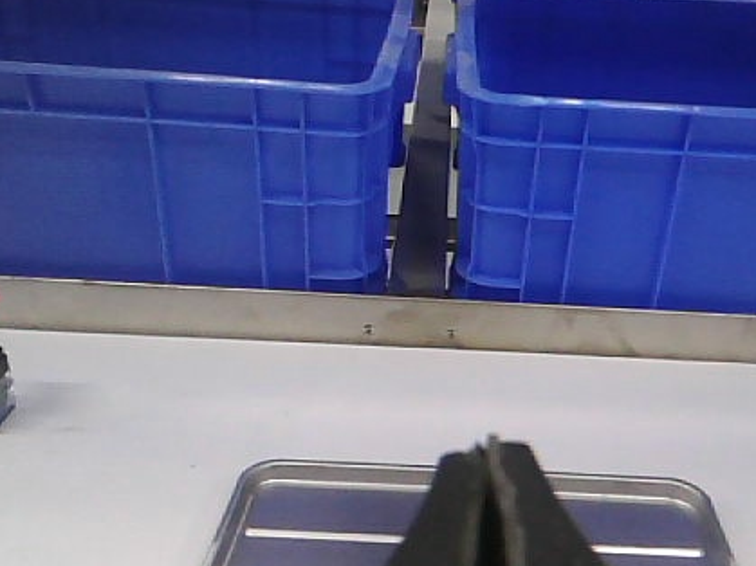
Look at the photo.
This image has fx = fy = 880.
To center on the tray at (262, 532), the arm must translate left.
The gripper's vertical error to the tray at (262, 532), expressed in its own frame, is 18.4 cm down.
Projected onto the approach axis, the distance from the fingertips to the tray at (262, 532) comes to 24.3 cm.
